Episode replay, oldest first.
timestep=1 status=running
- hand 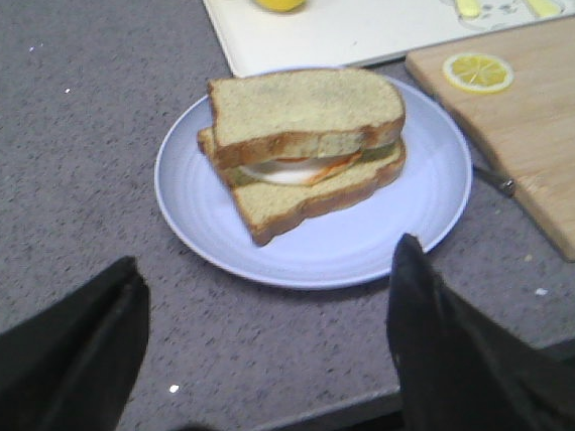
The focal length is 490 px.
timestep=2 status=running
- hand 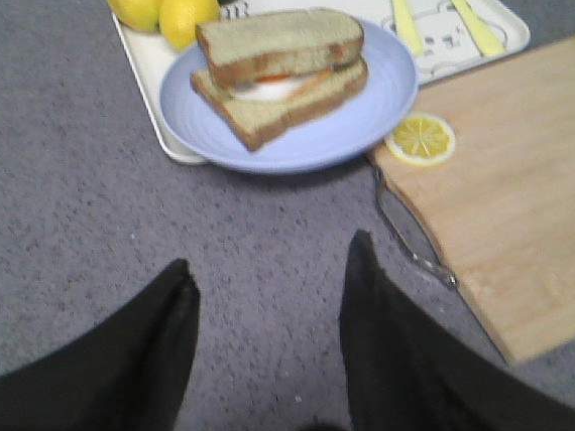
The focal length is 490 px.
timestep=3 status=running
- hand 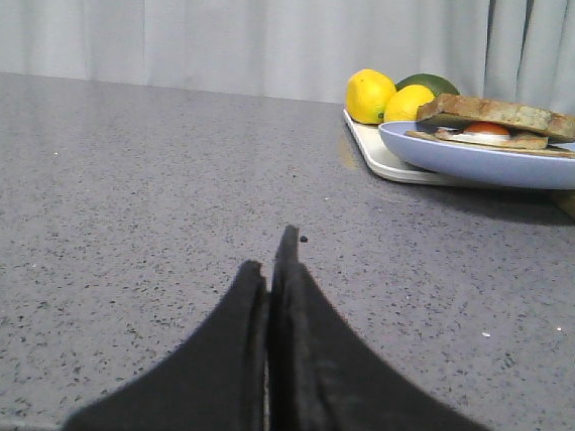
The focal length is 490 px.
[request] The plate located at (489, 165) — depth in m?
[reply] 0.389m
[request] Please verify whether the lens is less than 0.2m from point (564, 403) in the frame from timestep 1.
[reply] yes
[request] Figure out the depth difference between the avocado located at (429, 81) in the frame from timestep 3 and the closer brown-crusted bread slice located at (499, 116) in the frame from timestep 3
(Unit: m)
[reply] 0.182m
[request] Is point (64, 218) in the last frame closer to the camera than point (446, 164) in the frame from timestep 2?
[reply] yes
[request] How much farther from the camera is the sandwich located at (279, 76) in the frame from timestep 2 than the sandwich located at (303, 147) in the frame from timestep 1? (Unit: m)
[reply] 0.079m
